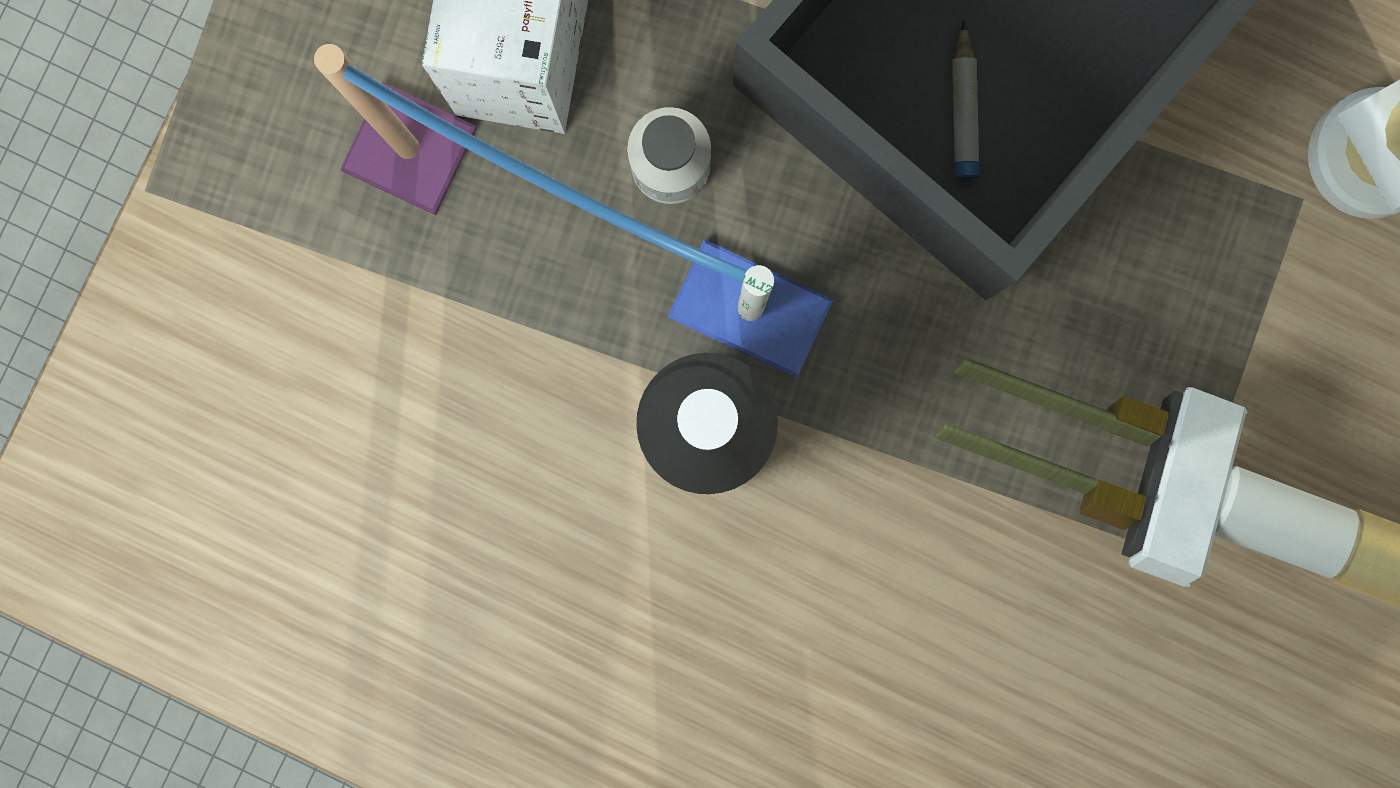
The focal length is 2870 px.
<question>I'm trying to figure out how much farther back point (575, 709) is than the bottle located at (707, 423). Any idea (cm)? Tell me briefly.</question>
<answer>Estimated 30 centimetres.</answer>
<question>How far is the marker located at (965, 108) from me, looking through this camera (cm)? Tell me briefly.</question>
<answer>Maybe 171 centimetres.</answer>
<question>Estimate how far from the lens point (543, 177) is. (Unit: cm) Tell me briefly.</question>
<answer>148 centimetres, roughly.</answer>
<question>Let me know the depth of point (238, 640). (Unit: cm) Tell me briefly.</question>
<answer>Close to 172 centimetres.</answer>
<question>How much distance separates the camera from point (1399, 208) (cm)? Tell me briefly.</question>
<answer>Looks like 170 centimetres.</answer>
